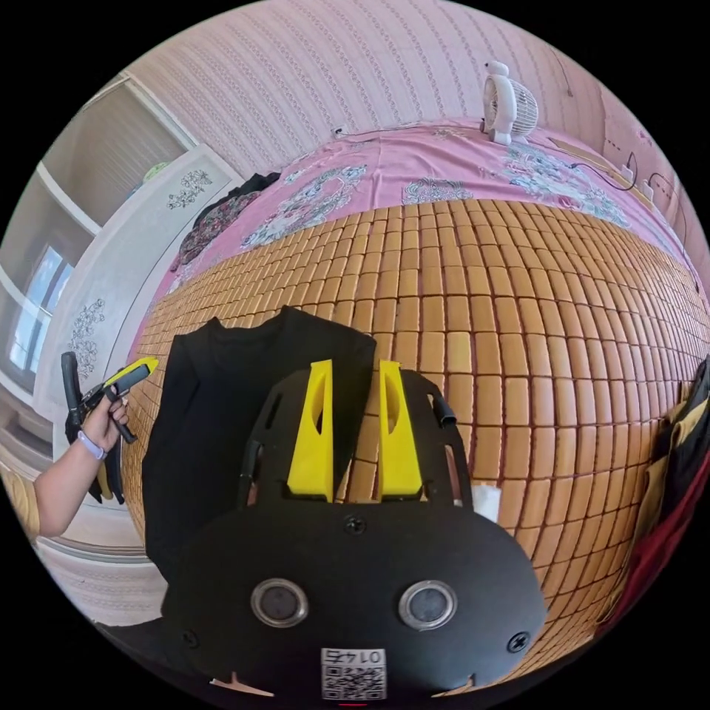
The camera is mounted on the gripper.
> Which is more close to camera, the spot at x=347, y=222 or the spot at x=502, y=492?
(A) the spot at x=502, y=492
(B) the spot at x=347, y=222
(A)
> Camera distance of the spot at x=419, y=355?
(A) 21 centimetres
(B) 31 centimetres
(A)
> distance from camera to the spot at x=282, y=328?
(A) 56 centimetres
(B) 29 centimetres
(B)
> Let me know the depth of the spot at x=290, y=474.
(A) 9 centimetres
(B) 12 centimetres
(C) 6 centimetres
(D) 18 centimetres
(C)
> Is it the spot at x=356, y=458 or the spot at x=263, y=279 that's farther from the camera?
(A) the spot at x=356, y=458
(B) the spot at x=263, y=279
(B)
